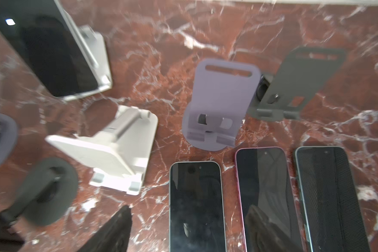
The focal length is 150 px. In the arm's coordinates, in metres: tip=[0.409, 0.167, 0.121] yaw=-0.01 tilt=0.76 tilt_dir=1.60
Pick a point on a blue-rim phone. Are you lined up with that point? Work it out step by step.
Blue-rim phone: pixel (197, 213)
Spot straight below the gripper: (189, 193)
Gap right in the image: about 0.010 m
Gap up in the image: about -0.023 m
Image right, in the arm's axes = (cos(yaw), sin(yaw)) = (cos(-0.01), sin(-0.01)) = (1.000, -0.010)
Image up, in the arm's axes = (-sin(yaw), cos(yaw)) = (0.010, 1.000)
Move = gap right * image right + gap up * image up = 0.010 * (1.000, -0.010) + (-0.023) * (0.010, 1.000) = (0.010, -0.023) m
Goal = tip + move = (0.409, 0.167) + (0.010, -0.023) = (0.419, 0.144) m
Distance to move = sqrt(0.010^2 + (-0.023)^2) = 0.025 m
Lined up (within 0.02 m)? 0.025 >= 0.02, so no
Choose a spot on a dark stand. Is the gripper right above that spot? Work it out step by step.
Dark stand: pixel (52, 187)
Spot straight below the gripper: (189, 193)
Gap right in the image: about -0.194 m
Gap up in the image: about 0.010 m
Image right, in the arm's axes = (cos(yaw), sin(yaw)) = (cos(-0.01), sin(-0.01)) = (1.000, -0.010)
Image up, in the arm's axes = (-sin(yaw), cos(yaw)) = (0.010, 1.000)
Move = gap right * image right + gap up * image up = -0.194 * (1.000, -0.010) + 0.010 * (0.010, 1.000) = (-0.194, 0.012) m
Goal = tip + move = (0.409, 0.167) + (-0.194, 0.012) = (0.215, 0.179) m
Distance to move = sqrt((-0.194)^2 + 0.012^2) = 0.194 m
Lined up (within 0.02 m)? 0.194 >= 0.02, so no
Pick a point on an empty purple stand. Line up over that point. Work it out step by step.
Empty purple stand: pixel (219, 104)
Spot straight below the gripper: (189, 193)
Gap right in the image: about 0.034 m
Gap up in the image: about 0.088 m
Image right, in the arm's axes = (cos(yaw), sin(yaw)) = (cos(-0.01), sin(-0.01)) = (1.000, -0.010)
Image up, in the arm's axes = (-sin(yaw), cos(yaw)) = (0.010, 1.000)
Move = gap right * image right + gap up * image up = 0.034 * (1.000, -0.010) + 0.088 * (0.010, 1.000) = (0.035, 0.088) m
Goal = tip + move = (0.409, 0.167) + (0.035, 0.088) = (0.444, 0.255) m
Distance to move = sqrt(0.035^2 + 0.088^2) = 0.095 m
Lined up to begin with (within 0.02 m)? 0.095 >= 0.02, so no
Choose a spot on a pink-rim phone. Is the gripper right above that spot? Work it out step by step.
Pink-rim phone: pixel (265, 189)
Spot straight below the gripper: (189, 193)
Gap right in the image: about 0.103 m
Gap up in the image: about 0.005 m
Image right, in the arm's axes = (cos(yaw), sin(yaw)) = (cos(-0.01), sin(-0.01)) = (1.000, -0.010)
Image up, in the arm's axes = (-sin(yaw), cos(yaw)) = (0.010, 1.000)
Move = gap right * image right + gap up * image up = 0.103 * (1.000, -0.010) + 0.005 * (0.010, 1.000) = (0.103, 0.004) m
Goal = tip + move = (0.409, 0.167) + (0.103, 0.004) = (0.512, 0.171) m
Distance to move = sqrt(0.103^2 + 0.004^2) = 0.103 m
Lined up (within 0.02 m)? 0.103 >= 0.02, so no
